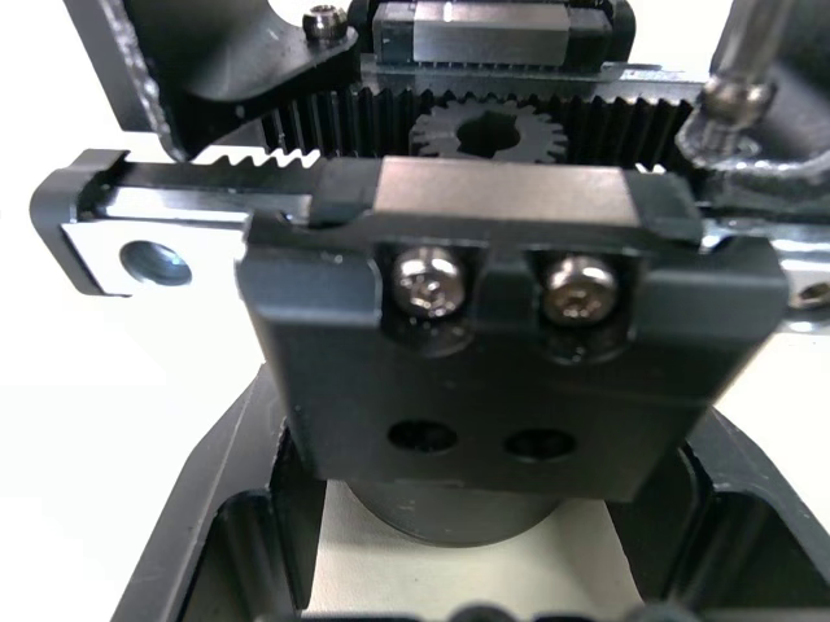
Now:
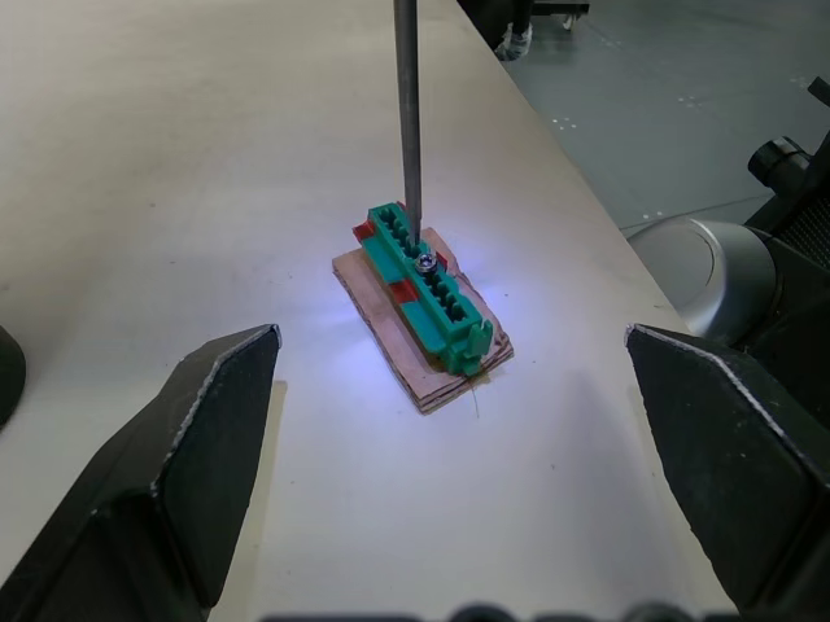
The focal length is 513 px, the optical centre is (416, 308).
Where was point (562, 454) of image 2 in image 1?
out of view
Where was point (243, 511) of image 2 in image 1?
on the gripper
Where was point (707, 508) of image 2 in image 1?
on the gripper
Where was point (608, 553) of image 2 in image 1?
out of view
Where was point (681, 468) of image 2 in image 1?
on the gripper
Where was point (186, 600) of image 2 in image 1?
on the gripper
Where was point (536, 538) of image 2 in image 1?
out of view
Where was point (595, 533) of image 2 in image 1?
out of view
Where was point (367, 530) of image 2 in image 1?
out of view
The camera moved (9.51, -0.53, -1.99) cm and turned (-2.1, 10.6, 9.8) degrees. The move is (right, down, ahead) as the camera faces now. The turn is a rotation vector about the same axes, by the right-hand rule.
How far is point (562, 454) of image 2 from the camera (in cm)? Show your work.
Same point in image 1: out of view, so can't triangulate
Depth by eye ≈ 11.0 cm
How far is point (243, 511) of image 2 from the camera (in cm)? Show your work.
Same point in image 1: it moves with the camera, so can't triangulate
Depth by eye ≈ 8.1 cm
